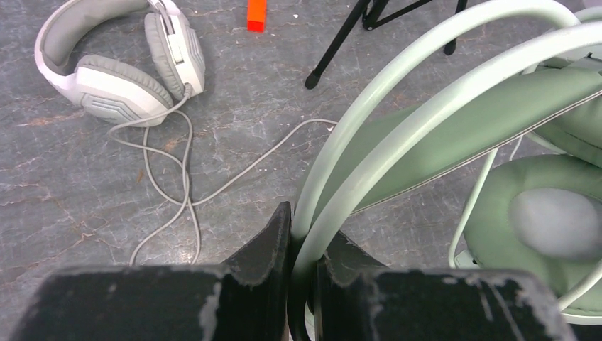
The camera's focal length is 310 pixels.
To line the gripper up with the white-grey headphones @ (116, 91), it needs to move 20 cm left.
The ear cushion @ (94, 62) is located 32 cm from the end effector's fingertips.
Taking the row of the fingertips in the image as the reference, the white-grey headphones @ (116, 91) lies above it.
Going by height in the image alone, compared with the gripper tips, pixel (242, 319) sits lower.
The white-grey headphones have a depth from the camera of 33 cm.
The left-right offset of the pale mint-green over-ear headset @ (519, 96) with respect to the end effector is 8 cm right.
